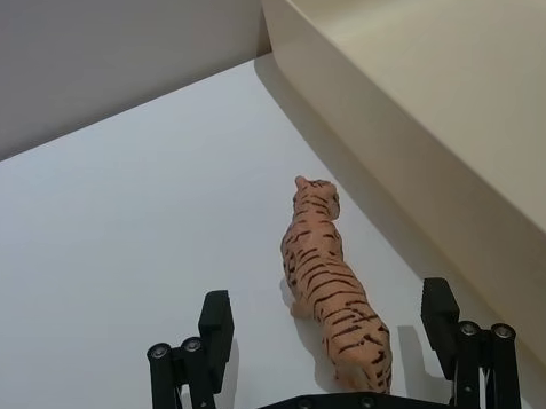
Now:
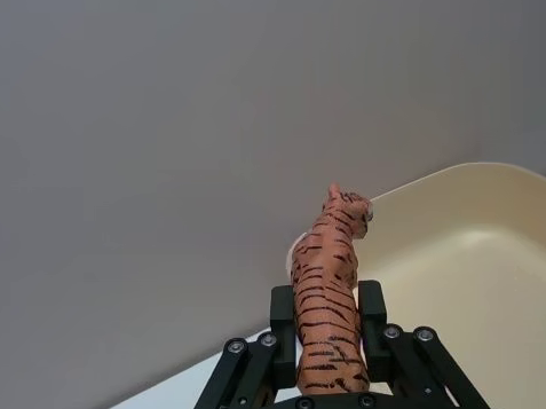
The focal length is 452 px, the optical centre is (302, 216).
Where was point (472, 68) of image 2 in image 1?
out of view
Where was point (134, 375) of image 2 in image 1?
[69, 108]
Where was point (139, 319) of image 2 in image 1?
[63, 20]
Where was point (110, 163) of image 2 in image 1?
out of view
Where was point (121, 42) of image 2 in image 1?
out of view
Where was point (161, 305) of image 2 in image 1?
[94, 4]
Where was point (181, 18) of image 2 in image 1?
out of view
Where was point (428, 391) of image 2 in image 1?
on the gripper
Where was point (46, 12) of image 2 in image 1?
out of view
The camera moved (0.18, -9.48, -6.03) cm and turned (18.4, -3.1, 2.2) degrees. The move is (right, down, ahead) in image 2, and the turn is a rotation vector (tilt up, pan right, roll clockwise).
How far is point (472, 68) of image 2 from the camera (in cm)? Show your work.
Same point in image 1: out of view, so can't triangulate
Estimated depth ≈ 38.5 cm
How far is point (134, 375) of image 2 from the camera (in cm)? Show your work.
Same point in image 1: (69, 108)
Lens distortion: small
With the camera's turn undone = (69, 108) rotated by (-18.4, 3.1, -2.2) degrees = (103, 264)
Shift in y = 264 − 375 = -111 px
Pixels from centre = 264 − 216 = 48 px
Depth = (focal length × move down − pixels from centre × move ahead) ÷ shift = (452 × (-9.48) − 48 × (-6.03)) ÷ (-111) = (-4284.96 − (-289.44)) ÷ (-111) = -3995.52 ÷ (-111) = 36.0 cm
